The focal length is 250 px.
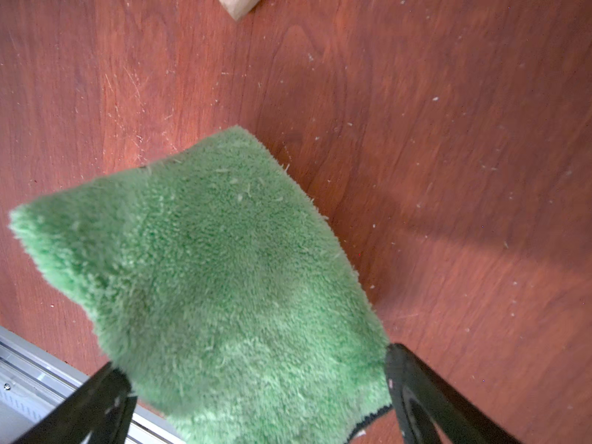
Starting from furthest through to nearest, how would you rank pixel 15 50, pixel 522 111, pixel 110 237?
pixel 15 50
pixel 522 111
pixel 110 237

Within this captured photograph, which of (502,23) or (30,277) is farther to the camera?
(30,277)

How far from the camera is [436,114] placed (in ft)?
0.413

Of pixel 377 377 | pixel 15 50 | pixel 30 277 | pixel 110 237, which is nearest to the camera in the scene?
pixel 110 237

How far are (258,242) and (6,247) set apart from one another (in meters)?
0.309

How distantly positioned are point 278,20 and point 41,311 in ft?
1.128

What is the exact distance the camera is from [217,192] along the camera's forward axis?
3.43 inches

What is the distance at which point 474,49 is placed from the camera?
0.116m

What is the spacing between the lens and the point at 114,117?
154 mm

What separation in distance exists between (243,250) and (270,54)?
0.099 m

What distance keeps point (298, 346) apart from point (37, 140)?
24.2 centimetres

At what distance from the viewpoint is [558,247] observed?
0.447 ft

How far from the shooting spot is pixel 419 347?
0.165 metres

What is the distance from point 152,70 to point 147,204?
4.52 inches

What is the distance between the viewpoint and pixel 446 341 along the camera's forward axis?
16.1 centimetres

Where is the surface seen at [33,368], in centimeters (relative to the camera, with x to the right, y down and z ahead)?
(-32.8, 17.1, 27.4)

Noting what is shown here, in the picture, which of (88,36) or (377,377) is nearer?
(377,377)

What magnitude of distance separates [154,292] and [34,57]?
20.8 cm

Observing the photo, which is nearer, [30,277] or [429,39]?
[429,39]

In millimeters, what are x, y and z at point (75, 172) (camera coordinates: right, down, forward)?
(-174, -37, 174)

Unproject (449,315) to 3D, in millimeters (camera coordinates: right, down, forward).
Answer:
(86, 50, 156)

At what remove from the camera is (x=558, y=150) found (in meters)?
0.124

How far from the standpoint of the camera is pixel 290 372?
93 mm
